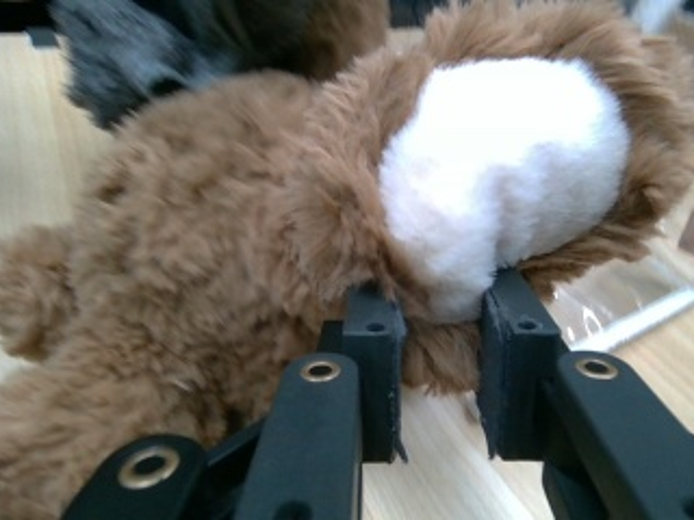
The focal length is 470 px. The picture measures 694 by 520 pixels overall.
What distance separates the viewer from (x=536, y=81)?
3.36 inches

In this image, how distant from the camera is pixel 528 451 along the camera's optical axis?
7.9 cm

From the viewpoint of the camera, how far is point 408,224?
0.087 metres

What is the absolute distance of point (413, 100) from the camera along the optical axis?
88mm

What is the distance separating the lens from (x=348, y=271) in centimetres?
9.2

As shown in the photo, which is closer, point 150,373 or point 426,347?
point 426,347

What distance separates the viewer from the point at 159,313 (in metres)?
0.139

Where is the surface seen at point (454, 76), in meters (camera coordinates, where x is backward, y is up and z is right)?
(-0.087, 0.035, 0.020)

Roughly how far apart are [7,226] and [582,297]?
33.6 cm

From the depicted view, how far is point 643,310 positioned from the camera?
0.904ft

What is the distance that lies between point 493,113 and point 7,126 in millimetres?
387

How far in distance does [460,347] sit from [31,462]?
0.121 m

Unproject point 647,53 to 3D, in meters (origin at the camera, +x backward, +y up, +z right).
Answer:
(-0.087, 0.041, 0.059)

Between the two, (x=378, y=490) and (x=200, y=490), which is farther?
(x=378, y=490)

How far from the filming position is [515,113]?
0.275ft

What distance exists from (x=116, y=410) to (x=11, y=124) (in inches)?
12.65

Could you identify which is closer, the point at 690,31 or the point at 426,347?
the point at 426,347

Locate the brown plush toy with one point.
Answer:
(202,217)
